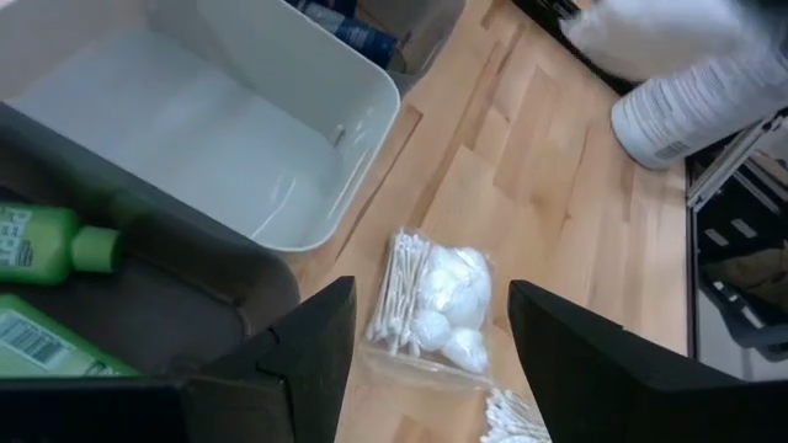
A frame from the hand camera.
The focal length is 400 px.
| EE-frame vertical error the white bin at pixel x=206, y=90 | 49 millimetres up |
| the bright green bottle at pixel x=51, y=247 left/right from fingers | 168 millimetres to the left |
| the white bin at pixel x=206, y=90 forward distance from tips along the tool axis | 194 millimetres |
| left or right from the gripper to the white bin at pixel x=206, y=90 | Left |
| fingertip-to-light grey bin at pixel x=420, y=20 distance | 323 millimetres |
